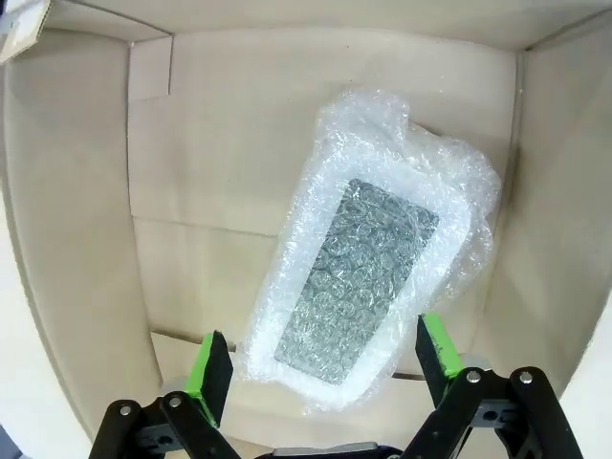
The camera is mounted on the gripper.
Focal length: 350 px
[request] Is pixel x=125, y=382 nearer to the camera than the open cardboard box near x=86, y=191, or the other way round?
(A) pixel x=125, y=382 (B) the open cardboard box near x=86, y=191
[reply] B
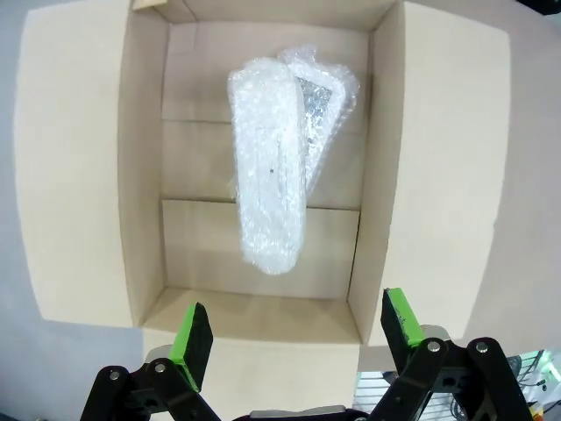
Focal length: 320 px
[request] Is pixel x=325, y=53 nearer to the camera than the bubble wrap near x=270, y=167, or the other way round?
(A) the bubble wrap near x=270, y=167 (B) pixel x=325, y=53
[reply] A
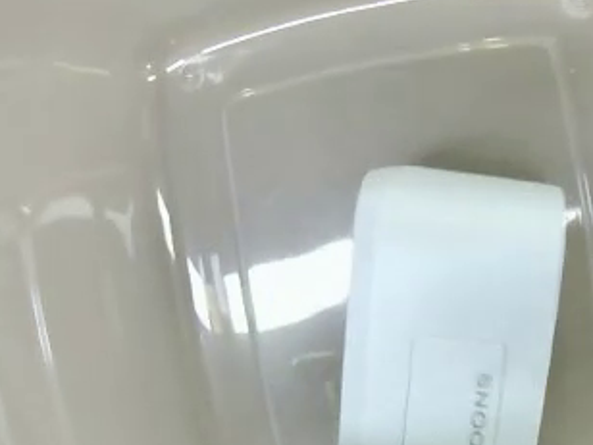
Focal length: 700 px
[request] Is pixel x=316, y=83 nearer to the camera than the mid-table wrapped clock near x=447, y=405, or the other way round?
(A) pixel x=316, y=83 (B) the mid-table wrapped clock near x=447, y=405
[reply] B
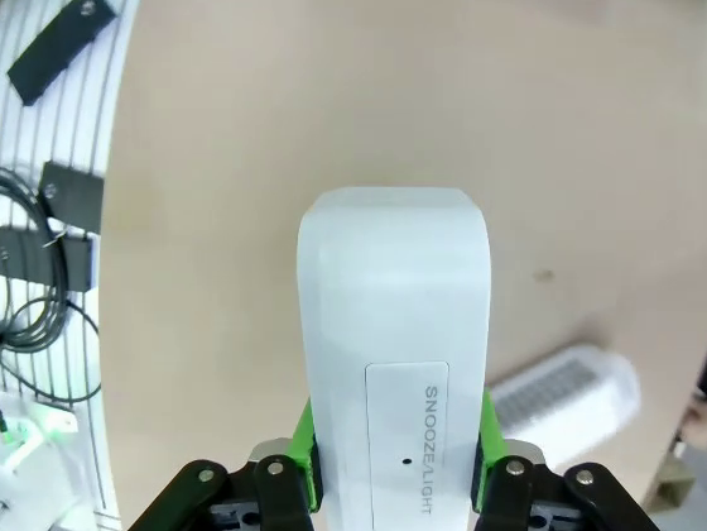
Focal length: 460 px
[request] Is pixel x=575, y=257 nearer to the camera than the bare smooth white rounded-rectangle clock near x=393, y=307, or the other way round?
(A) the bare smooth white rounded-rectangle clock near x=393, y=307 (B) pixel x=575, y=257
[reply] A
